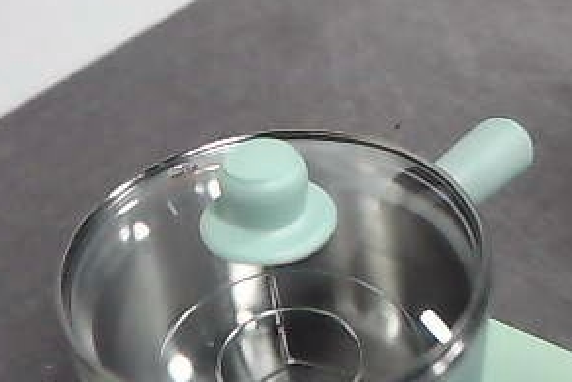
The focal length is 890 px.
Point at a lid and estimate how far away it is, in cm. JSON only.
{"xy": [294, 318], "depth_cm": 37.5}
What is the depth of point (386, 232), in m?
0.371
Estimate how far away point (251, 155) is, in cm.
30.6
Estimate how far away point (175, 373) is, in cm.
34.7
